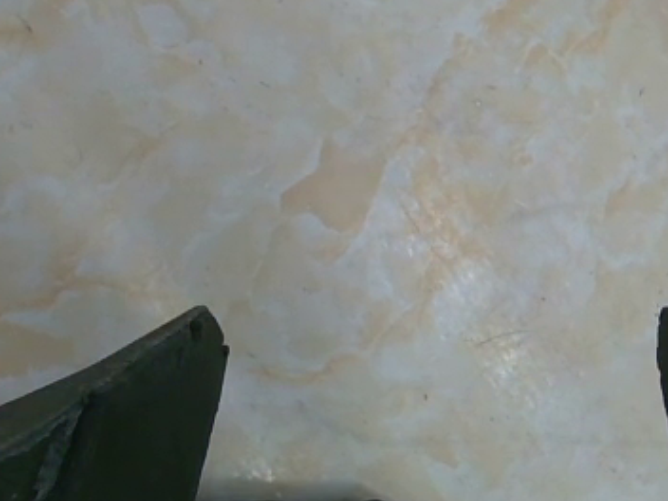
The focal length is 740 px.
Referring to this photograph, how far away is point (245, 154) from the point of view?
0.259 meters

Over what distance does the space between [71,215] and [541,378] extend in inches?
7.05

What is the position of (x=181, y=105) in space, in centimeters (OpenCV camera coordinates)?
(-5.0, -4.8, 25.4)

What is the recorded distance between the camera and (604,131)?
11.98 inches

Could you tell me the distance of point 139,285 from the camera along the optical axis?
0.807 ft

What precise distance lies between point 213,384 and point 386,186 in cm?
14.0

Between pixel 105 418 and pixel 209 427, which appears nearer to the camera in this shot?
pixel 105 418

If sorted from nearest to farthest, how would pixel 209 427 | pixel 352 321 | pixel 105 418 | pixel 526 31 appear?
pixel 105 418 < pixel 209 427 < pixel 352 321 < pixel 526 31

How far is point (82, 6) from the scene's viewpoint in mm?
248

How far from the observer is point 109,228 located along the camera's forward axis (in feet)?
0.803

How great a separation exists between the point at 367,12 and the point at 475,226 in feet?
0.297

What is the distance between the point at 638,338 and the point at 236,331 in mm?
167

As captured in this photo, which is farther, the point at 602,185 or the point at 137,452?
the point at 602,185

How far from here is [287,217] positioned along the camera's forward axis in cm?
26.2

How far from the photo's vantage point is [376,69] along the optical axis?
0.276 m

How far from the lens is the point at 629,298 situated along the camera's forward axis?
11.84 inches

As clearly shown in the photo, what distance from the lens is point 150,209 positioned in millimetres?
249

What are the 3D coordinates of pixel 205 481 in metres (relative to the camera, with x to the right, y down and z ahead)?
(-0.040, 0.074, 0.246)

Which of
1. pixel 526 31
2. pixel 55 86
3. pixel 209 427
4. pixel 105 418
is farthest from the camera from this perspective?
pixel 526 31

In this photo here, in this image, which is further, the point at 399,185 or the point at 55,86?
the point at 399,185

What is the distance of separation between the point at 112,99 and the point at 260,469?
130mm

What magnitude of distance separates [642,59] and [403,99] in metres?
0.120

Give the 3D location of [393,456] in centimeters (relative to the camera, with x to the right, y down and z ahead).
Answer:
(2.2, 7.3, 26.5)
